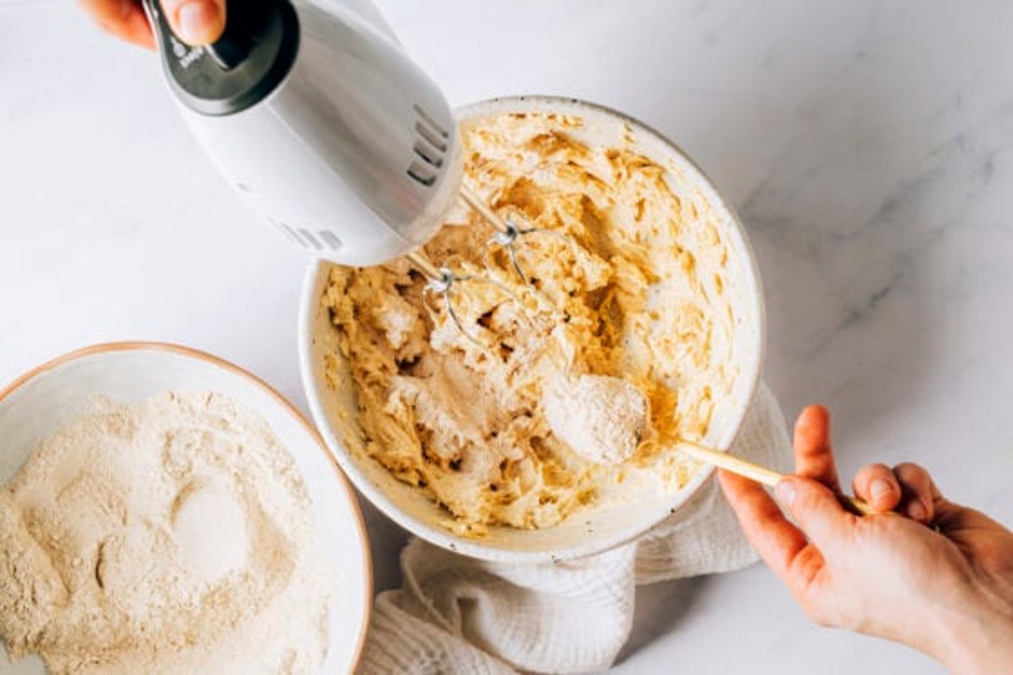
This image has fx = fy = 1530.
I want to know how far the spot at pixel [324, 47] is from the camera. In centimeters, please.
Approximately 58.0 centimetres
How far into the scene is the gold spoon seen at [758, 473], counting from the camera? In centimeters, please.
Approximately 69.8 centimetres
Estimate the camera's range to the white ceramic bowl seen at [586, 520]. In centimeters, please.
Approximately 79.3 centimetres
Say the depth of the folded cloth napkin seen at [559, 592]. In centimeters, please.
Approximately 82.6 centimetres
farther from camera: the spot at pixel [257, 67] than the spot at pixel [961, 201]? (Y/N)
N
